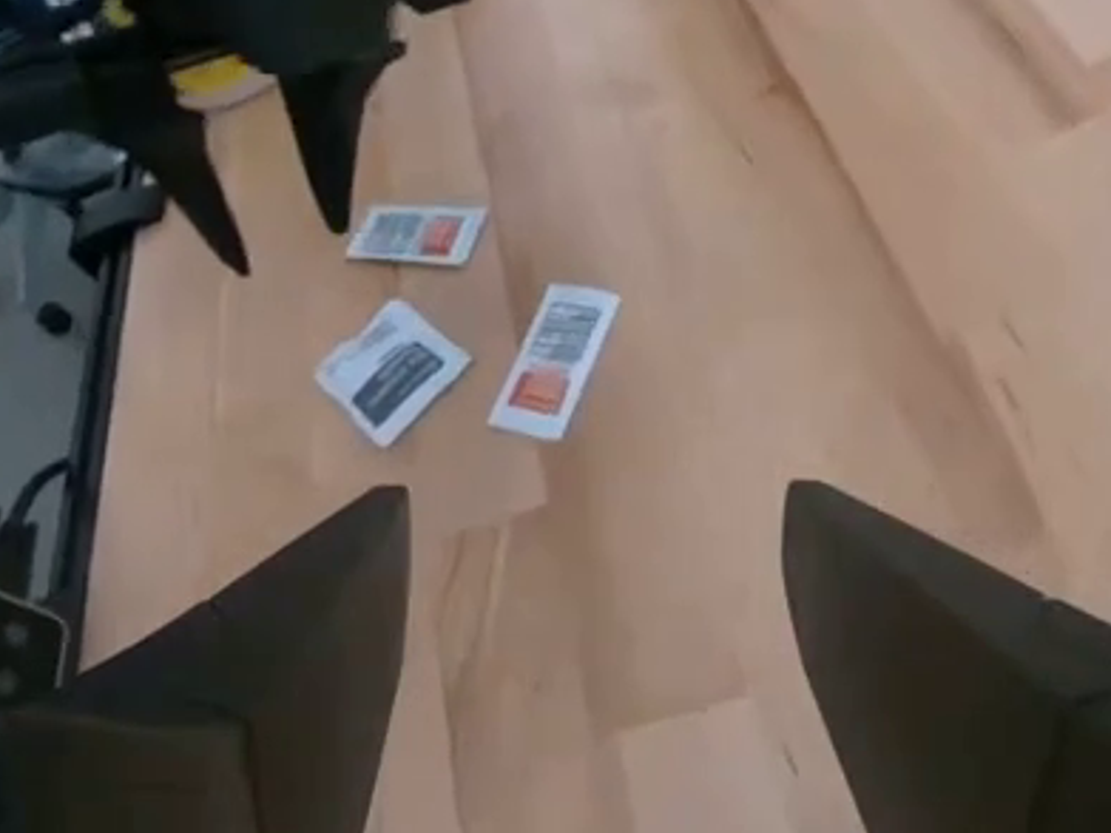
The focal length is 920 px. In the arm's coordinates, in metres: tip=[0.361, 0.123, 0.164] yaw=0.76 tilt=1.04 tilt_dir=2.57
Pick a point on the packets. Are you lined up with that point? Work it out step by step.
Packets: pixel (393, 371)
Going straight down, the gripper lands at: (805, 802)
Error right in the image ≈ -0.132 m
Error up in the image ≈ 0.169 m
Image right, in the arm's axes = (cos(yaw), sin(yaw)) = (cos(0.76), sin(0.76)) = (0.725, 0.689)
Image up, in the arm's axes = (-sin(yaw), cos(yaw)) = (-0.689, 0.725)
Move = error right · image right + error up · image up = -0.132 · (0.725, 0.689) + 0.169 · (-0.689, 0.725) = (-0.212, 0.032) m
New position = tip + move = (0.361, 0.123) + (-0.212, 0.032) = (0.149, 0.155) m
Distance to move = √((-0.212)² + 0.032²) = 0.214 m
Lined up (within 0.02 m)? 0.214 ≥ 0.02, so no
